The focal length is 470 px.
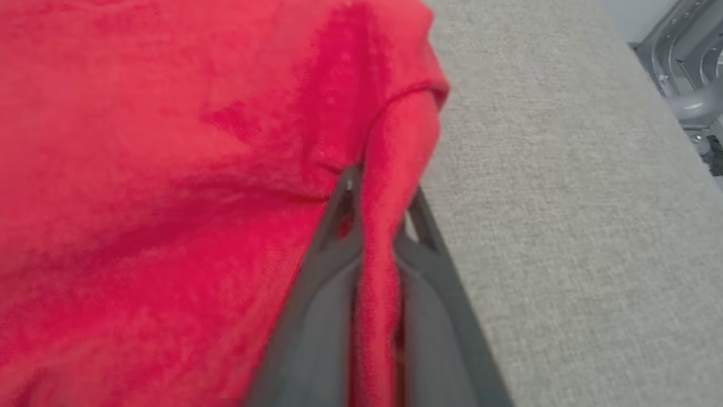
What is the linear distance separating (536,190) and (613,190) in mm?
35

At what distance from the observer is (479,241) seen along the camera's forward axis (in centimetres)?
15.2

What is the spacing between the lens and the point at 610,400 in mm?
137

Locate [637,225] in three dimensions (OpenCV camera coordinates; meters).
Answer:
(0.103, 0.008, 0.171)

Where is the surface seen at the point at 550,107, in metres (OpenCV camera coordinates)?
(0.080, -0.041, 0.193)

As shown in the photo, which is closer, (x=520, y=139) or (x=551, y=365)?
(x=551, y=365)

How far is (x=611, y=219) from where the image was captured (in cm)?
17.0

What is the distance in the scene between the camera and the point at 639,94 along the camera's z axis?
0.217 m

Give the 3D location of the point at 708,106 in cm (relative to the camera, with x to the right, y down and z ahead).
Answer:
(49.7, -13.8, 63.3)

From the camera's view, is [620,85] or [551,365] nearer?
[551,365]

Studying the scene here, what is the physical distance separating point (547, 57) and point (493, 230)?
105 millimetres

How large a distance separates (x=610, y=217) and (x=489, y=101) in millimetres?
63

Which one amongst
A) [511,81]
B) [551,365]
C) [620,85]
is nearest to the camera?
[551,365]

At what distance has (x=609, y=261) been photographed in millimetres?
160

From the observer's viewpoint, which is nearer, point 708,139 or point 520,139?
point 520,139

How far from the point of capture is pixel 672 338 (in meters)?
0.151

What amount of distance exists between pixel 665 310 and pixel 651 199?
0.152ft

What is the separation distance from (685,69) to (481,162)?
750 millimetres

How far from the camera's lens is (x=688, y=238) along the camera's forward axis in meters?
0.175

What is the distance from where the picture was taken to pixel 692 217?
0.596 ft

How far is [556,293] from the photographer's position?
0.490 ft

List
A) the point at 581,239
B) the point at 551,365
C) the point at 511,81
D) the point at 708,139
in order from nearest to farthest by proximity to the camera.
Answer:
1. the point at 551,365
2. the point at 581,239
3. the point at 511,81
4. the point at 708,139

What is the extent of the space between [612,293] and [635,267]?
1.6 cm
